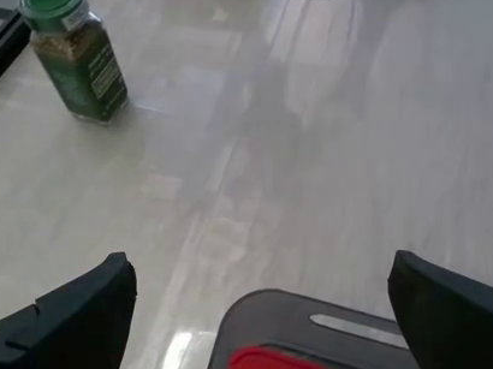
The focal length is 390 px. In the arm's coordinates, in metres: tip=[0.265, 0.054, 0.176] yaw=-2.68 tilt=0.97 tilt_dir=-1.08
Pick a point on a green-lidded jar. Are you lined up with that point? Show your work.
Green-lidded jar: pixel (69, 39)
Where the gripper would land if lowered vertically: (256, 356)
Error right in the image: about -0.125 m
Error up in the image: about 0.211 m
Image right, in the arm's axes = (cos(yaw), sin(yaw)) = (cos(-2.68), sin(-2.68)) = (-0.895, -0.445)
Image up, in the arm's axes = (-sin(yaw), cos(yaw)) = (0.445, -0.895)
Move = error right * image right + error up * image up = -0.125 * (-0.895, -0.445) + 0.211 * (0.445, -0.895) = (0.206, -0.133) m
Target = tip + move = (0.265, 0.054) + (0.206, -0.133) = (0.471, -0.079) m
Length of the move = sqrt(0.206^2 + (-0.133)^2) = 0.245 m
Lined up (within 0.02 m)? 0.245 >= 0.02, so no
